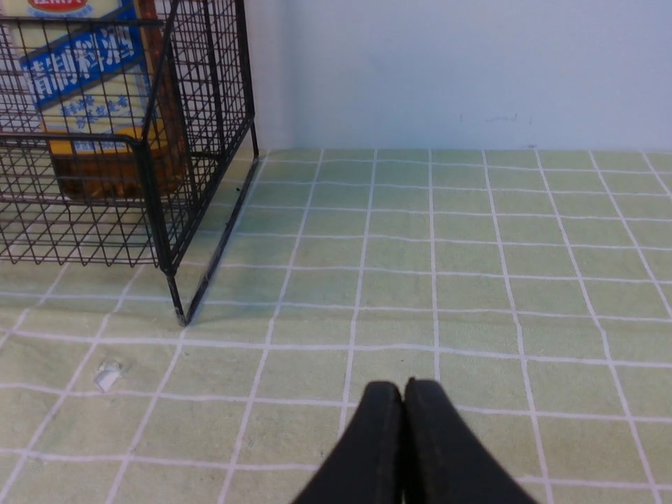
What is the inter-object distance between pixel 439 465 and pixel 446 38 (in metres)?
0.51

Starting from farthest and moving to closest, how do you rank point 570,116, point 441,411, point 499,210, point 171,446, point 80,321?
point 570,116, point 499,210, point 80,321, point 171,446, point 441,411

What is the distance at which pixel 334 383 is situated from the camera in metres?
0.35

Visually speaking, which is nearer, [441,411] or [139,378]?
[441,411]

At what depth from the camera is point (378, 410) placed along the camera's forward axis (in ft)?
0.33

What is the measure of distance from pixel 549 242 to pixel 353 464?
1.351 ft

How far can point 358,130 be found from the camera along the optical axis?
1.956ft

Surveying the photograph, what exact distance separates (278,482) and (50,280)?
235 millimetres

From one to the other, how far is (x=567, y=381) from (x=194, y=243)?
0.905 feet

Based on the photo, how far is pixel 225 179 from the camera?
0.56 meters

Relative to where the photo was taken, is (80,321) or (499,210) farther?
(499,210)

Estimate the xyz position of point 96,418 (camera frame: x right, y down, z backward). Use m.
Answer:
(-0.122, 0.086, -0.334)

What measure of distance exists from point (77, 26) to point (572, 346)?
1.134 feet

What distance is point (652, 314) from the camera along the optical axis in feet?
1.29

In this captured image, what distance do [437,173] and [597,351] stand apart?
0.797 feet

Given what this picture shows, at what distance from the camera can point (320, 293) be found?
0.42 m

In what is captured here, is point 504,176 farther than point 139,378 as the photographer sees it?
Yes

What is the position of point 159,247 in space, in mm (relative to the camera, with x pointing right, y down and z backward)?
(-98, -2, -364)

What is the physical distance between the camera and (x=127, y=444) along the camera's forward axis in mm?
320

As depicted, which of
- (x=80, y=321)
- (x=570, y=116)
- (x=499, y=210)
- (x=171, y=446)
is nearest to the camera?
(x=171, y=446)

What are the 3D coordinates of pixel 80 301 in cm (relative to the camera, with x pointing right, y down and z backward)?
(-16.3, 3.2, -42.1)

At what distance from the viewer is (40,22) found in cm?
38.2

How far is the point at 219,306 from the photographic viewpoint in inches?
16.12
